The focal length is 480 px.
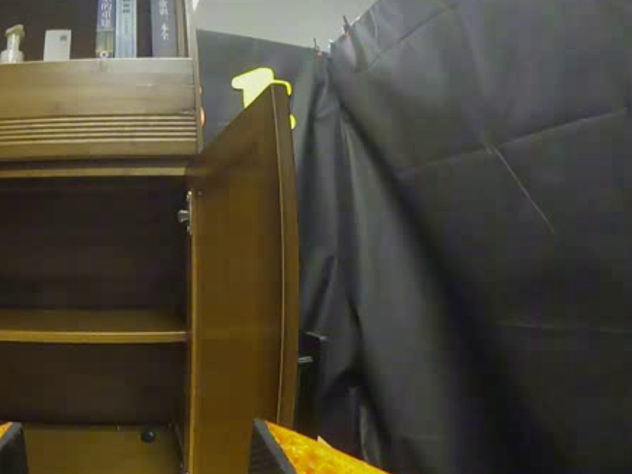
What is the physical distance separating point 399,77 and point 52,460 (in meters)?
1.231

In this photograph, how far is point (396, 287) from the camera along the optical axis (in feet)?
3.787

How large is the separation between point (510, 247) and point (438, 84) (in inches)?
17.93

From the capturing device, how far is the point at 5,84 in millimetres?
409

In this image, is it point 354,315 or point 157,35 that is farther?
point 354,315

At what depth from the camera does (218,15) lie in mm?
1514

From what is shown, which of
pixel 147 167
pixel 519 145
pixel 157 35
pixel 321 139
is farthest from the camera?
pixel 321 139

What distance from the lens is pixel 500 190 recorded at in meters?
0.849

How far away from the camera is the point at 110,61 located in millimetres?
464

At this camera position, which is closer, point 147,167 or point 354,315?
point 147,167

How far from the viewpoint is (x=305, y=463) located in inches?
4.79

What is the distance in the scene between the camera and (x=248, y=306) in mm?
329

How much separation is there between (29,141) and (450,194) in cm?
82.3

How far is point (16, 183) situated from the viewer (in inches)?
18.16

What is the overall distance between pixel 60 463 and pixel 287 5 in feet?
5.828

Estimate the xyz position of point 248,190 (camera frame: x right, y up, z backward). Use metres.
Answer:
(-0.048, 0.037, -0.329)

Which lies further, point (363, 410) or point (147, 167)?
point (363, 410)

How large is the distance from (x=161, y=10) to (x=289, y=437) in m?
0.743

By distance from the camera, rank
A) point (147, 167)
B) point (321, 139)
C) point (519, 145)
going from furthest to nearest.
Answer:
1. point (321, 139)
2. point (519, 145)
3. point (147, 167)

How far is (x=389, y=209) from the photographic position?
1217mm

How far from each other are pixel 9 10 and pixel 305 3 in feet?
3.960

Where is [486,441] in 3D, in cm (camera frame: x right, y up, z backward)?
(39.3, -45.3, -84.3)

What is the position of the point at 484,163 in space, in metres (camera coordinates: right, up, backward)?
(0.349, 0.158, -0.888)
